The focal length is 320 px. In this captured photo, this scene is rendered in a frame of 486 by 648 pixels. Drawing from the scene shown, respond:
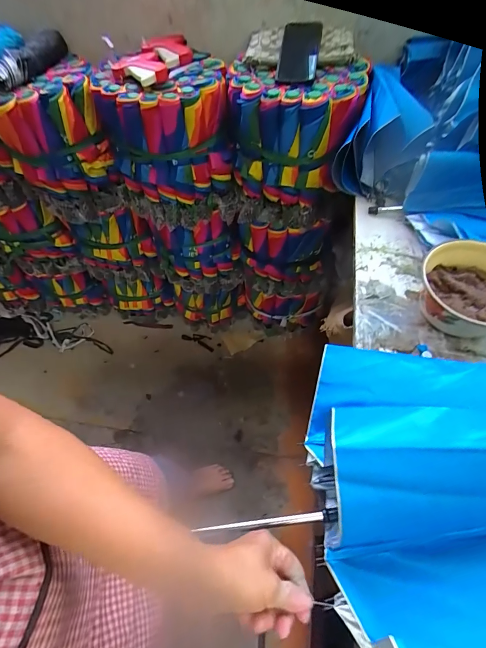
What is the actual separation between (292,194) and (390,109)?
259 mm

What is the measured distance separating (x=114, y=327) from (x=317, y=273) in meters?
0.936

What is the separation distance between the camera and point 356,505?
285 mm

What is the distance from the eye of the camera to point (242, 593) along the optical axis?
27.6 cm

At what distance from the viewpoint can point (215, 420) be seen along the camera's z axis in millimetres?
1187

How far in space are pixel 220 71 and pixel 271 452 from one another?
1061 mm

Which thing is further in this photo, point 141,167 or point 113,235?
point 113,235

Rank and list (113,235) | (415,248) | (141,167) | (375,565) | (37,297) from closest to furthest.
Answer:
(375,565) → (415,248) → (141,167) → (113,235) → (37,297)

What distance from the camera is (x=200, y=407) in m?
1.220

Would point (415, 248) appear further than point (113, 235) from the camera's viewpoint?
No

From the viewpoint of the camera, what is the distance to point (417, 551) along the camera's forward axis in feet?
1.005

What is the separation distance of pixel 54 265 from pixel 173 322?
0.494m

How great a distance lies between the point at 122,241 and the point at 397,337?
868 mm

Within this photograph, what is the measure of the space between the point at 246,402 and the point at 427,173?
905 millimetres

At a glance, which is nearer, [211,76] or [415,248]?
[415,248]

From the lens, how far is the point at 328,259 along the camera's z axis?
3.391 ft

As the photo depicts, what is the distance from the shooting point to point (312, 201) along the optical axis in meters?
0.772

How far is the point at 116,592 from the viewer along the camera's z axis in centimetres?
43.3

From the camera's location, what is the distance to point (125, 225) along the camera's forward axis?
3.207 feet

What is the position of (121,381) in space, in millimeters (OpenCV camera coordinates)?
(-490, 230, 1309)

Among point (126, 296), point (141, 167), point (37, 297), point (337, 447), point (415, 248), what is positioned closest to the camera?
point (337, 447)

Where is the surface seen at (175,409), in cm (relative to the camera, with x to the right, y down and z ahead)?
(-25.6, 32.2, 122.7)

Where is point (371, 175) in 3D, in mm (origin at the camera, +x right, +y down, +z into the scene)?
(240, -275, 603)
